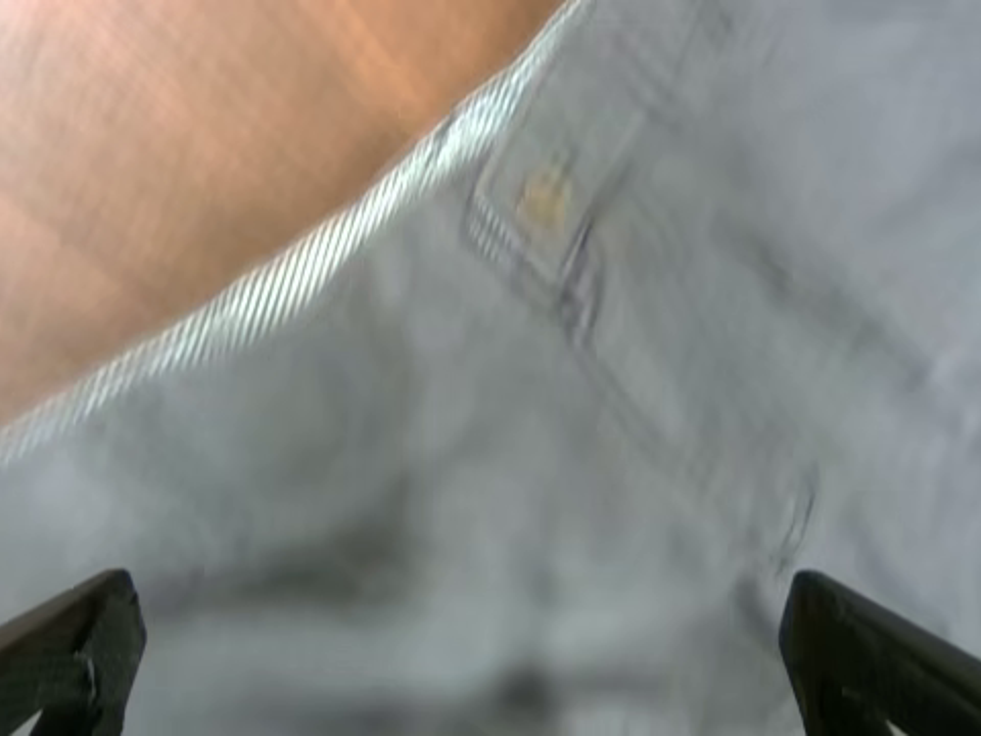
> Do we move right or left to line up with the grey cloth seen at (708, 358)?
right
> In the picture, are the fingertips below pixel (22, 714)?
no
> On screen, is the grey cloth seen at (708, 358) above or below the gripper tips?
above
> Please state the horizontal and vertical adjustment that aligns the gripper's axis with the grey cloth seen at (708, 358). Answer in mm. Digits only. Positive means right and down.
[88, 30]
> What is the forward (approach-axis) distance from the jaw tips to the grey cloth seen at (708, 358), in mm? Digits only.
148
